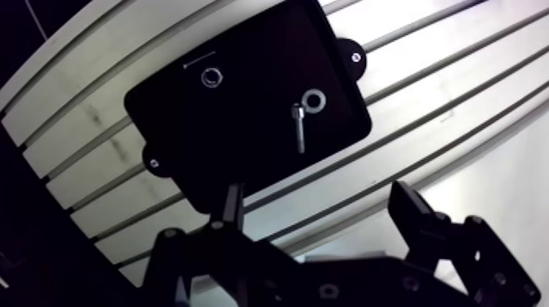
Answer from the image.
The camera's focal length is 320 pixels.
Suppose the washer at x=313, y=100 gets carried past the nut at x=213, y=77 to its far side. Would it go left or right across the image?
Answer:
left
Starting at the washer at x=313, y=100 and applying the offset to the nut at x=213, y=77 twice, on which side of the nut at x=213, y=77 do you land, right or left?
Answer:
left
